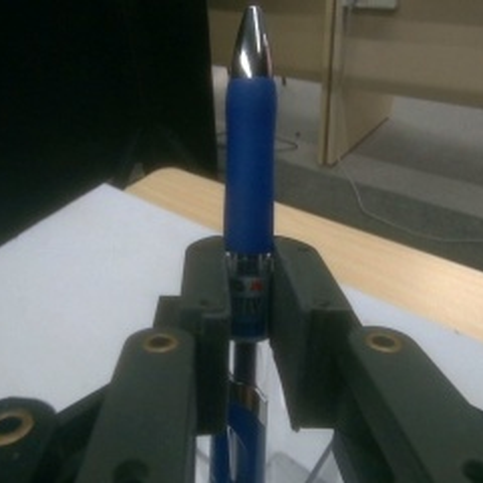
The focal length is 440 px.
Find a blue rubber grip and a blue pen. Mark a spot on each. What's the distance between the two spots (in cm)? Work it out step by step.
Blue rubber grip: pixel (252, 95), depth ≈ 8.3 cm
Blue pen: pixel (246, 270), depth ≈ 8.6 cm
Gap in the image plane ≈ 3.4 cm
Depth gap = 8.6 − 8.3 = 0.3 cm
Straight-line distance = √(gap in the image plane² + depth gap²) = √(3.4² + 0.3²) = 3.4 cm
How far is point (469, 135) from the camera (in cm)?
190.4
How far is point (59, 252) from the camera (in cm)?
42.9
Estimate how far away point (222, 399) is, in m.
0.071
